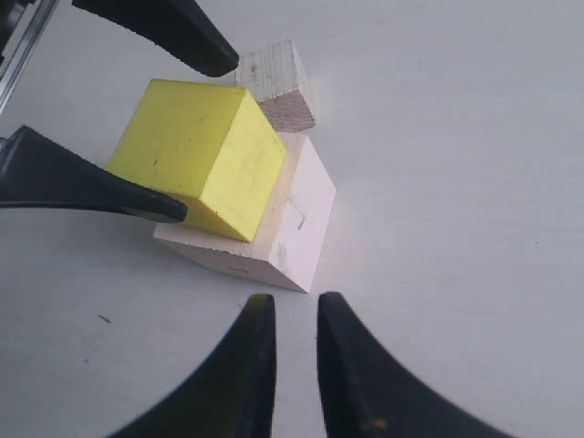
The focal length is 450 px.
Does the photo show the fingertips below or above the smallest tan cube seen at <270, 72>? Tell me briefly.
The fingertips appear below the smallest tan cube seen at <270, 72> in the photo.
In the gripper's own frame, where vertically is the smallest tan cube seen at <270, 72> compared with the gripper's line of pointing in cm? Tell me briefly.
Looks like 4.7 cm up.
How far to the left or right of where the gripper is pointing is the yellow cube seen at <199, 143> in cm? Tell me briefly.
Close to 4.3 cm to the left.
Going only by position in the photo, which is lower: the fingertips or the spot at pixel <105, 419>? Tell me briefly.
The spot at pixel <105, 419> is lower in the photo.
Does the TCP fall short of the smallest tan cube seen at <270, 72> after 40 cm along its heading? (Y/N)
N
